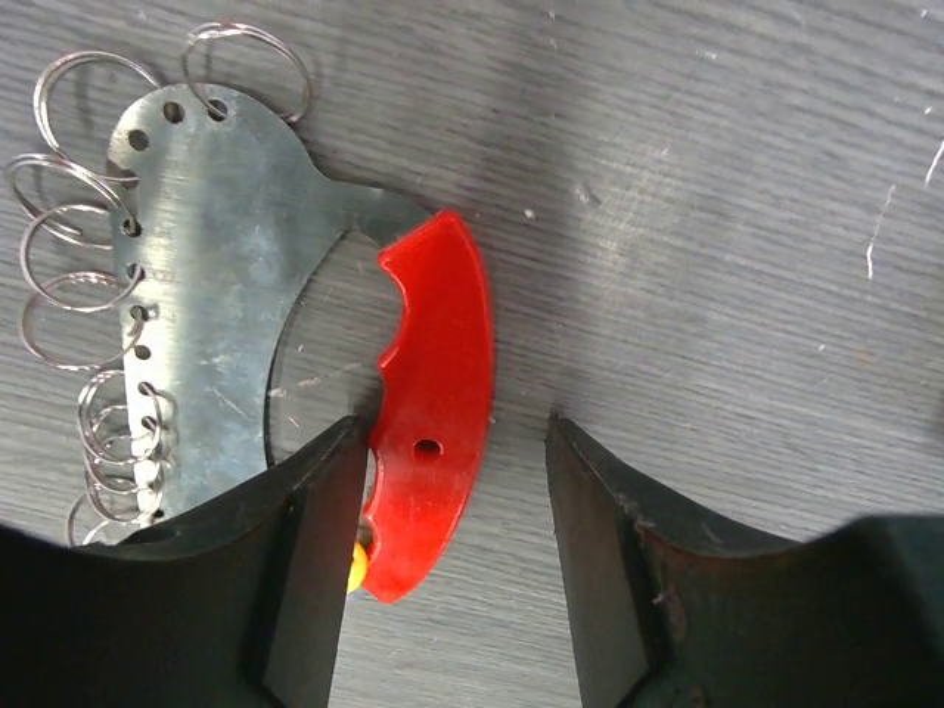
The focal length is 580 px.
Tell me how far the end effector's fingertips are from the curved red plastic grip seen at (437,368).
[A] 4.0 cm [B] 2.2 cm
B
